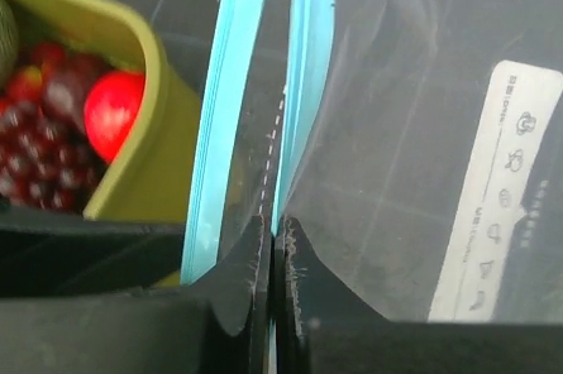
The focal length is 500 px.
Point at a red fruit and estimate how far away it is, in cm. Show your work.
Position in the image: (117, 95)
Opposite edges: (95, 151), (124, 71)
Apparent size = sqrt((124 - 95)**2 + (151 - 71)**2) = 85 px
Actual size ~ 6.9 cm
Distance from the camera = focal length * actual size / apparent size = 500 * 6.9 / 85 = 40.6 cm
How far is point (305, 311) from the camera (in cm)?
7.7
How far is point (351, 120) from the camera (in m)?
0.42
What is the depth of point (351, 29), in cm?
44.3
